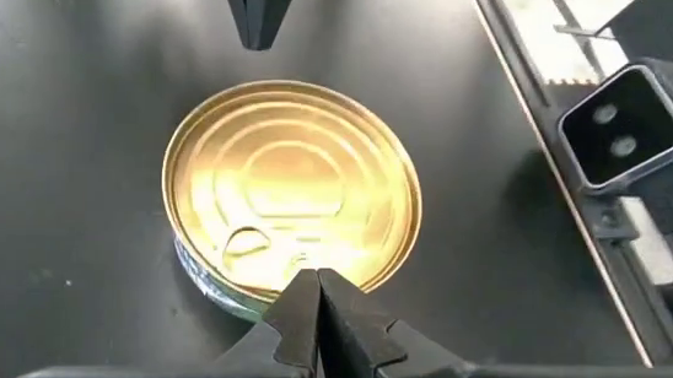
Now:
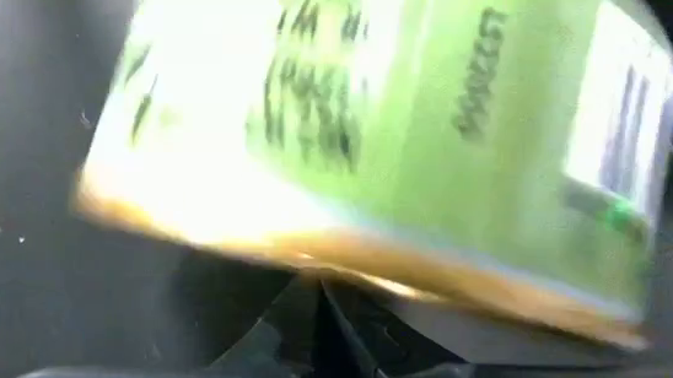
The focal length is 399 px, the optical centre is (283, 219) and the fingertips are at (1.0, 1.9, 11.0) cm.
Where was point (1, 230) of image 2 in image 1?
[53, 273]
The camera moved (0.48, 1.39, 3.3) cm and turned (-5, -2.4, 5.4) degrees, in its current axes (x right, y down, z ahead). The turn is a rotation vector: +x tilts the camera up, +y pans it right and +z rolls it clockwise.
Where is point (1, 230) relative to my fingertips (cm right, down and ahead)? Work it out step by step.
In image 1: (53, 273)
Lens distortion: small
Corrected for the turn = (53, 273) rotated by (5, 2.4, -5.4) degrees = (81, 257)
Disparity in x = 81 - 1 = 80 px
Pixels from centre = 81 - 283 = -202 px
Depth = (focal length × move right - pixels from centre × move ahead) / disparity = (399 × 0.48 - (-202) × 3.3) / 80 = (191.52 - (-666.6)) / 80 = 858.12 / 80 = 10.7 cm
Right of the camera = (x - centre x) × depth / focal length = (1 - 283) × 10.7 / 399 = -7.6 cm
Down from the camera = (y - centre y) × depth / focal length = (230 - 219) × 10.7 / 399 = 0.3 cm
From the fingertips = (right, down, depth) - fingertips = (-7.6, 0.3, 10.7) - (1.0, 1.9, 11.0) = (-8.6, -1.6, -0.3) cm
Between the fingers? no
